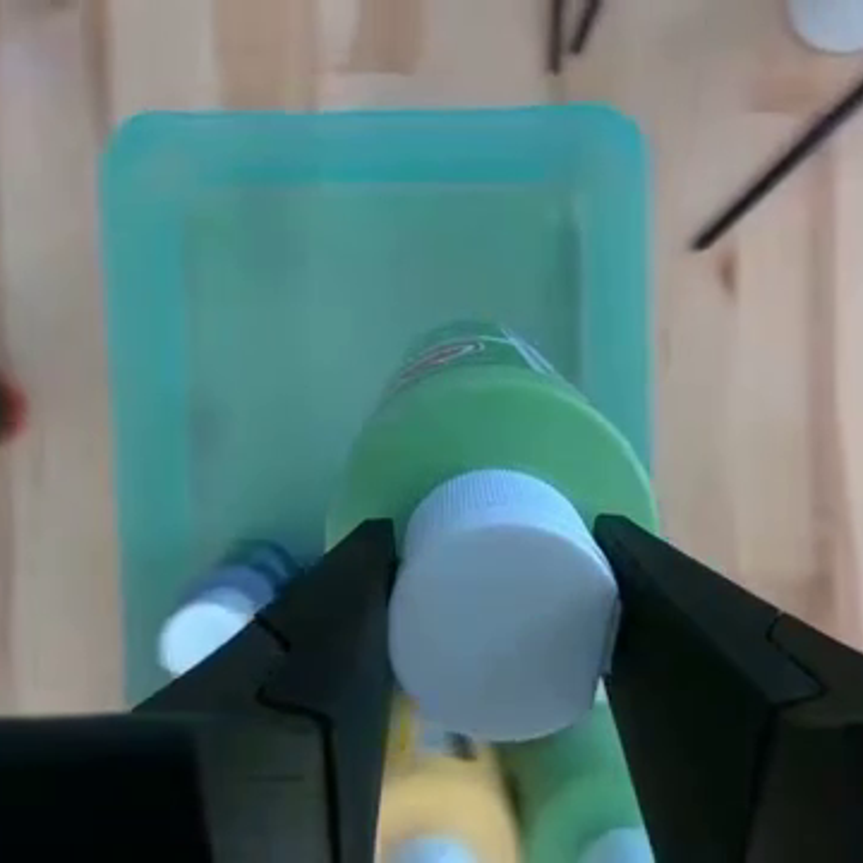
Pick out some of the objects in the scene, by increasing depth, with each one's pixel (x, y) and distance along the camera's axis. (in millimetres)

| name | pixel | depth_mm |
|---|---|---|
| yellow bottle | [444, 799] | 199 |
| teal plastic tray | [269, 274] | 327 |

